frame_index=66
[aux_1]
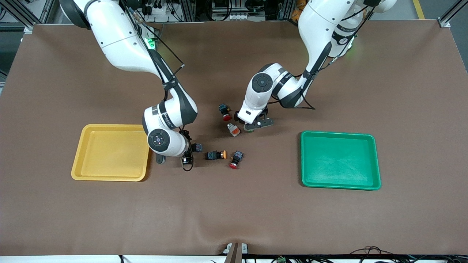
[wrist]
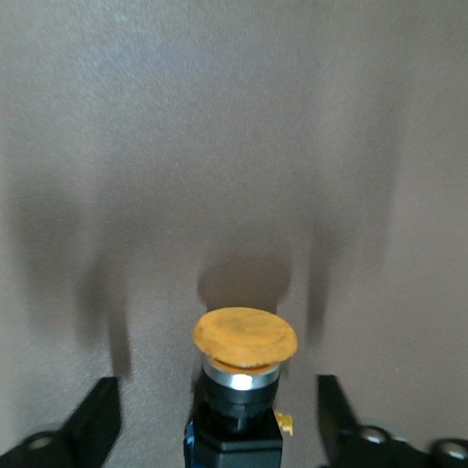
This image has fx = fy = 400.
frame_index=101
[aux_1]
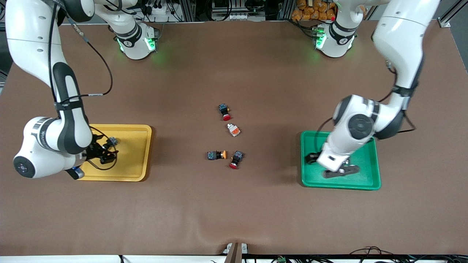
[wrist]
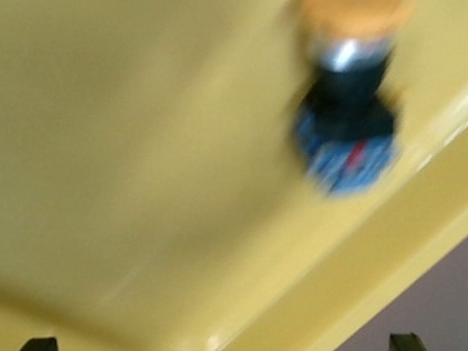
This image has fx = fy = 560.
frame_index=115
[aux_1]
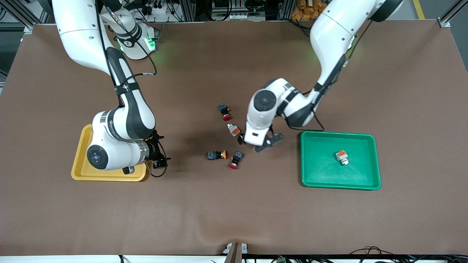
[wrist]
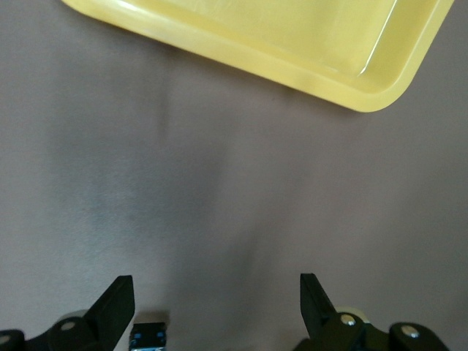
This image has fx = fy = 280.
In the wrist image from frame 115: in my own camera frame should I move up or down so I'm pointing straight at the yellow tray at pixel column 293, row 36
Up.
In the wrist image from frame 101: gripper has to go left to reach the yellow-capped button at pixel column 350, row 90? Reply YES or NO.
NO.
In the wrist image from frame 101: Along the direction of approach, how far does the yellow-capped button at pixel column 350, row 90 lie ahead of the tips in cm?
4.3 centimetres.
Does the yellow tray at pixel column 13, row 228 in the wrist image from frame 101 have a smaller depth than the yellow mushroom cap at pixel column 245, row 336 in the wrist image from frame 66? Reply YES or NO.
NO.
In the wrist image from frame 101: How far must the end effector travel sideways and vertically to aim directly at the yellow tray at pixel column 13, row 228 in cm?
Left 9.0 centimetres; up 1.7 centimetres.
